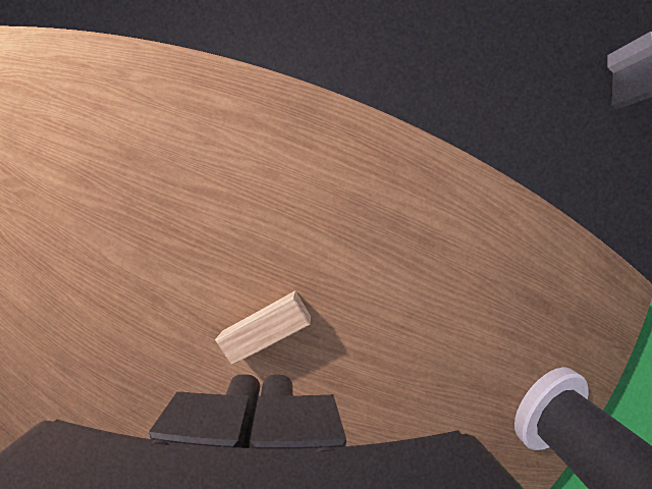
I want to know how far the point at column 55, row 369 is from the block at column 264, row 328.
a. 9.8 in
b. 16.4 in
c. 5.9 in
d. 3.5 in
a.
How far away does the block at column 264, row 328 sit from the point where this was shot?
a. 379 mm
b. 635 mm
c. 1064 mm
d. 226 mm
d.
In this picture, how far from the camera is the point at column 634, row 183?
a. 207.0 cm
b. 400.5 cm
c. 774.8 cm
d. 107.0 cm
d.
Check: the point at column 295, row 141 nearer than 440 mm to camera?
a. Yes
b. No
a.
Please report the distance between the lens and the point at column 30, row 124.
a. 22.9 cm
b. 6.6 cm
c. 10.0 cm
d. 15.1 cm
a.
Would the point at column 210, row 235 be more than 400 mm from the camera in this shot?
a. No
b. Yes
a.
